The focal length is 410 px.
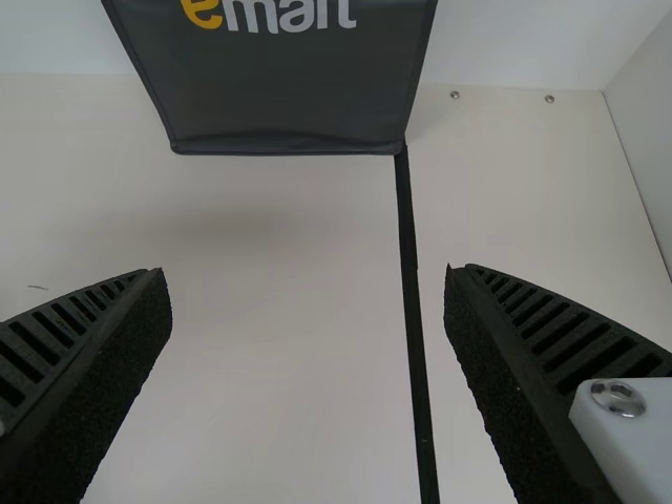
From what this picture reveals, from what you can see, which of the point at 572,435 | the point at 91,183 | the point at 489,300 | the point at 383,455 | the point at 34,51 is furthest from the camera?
the point at 34,51

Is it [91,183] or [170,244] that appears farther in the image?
[91,183]

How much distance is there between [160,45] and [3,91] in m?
0.34

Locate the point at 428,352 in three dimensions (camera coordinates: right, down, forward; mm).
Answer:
(96, 106, 432)

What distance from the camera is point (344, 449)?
0.39 m

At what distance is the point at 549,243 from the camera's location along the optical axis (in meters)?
0.49

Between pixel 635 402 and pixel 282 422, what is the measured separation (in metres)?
0.38

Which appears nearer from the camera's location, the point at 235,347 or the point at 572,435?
the point at 572,435

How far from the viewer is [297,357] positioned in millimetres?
424

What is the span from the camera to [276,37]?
0.37 meters

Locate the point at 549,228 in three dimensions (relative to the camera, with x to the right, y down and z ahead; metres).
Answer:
(0.261, -0.029, 0.502)

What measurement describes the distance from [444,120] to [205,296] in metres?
0.39

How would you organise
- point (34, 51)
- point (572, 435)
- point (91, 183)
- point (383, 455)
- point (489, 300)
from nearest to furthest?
1. point (572, 435)
2. point (489, 300)
3. point (383, 455)
4. point (91, 183)
5. point (34, 51)

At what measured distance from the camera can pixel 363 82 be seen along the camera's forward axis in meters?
0.43

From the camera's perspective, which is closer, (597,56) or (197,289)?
(197,289)

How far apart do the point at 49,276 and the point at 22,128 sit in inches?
9.00

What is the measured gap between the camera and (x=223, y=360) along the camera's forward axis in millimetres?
420

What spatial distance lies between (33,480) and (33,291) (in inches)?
18.78

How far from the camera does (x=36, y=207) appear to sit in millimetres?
487

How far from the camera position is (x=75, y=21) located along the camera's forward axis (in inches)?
20.06

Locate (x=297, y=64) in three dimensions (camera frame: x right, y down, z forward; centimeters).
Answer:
(-3.8, -18.2, 40.0)

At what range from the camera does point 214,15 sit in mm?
348

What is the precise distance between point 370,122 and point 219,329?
29.0 cm
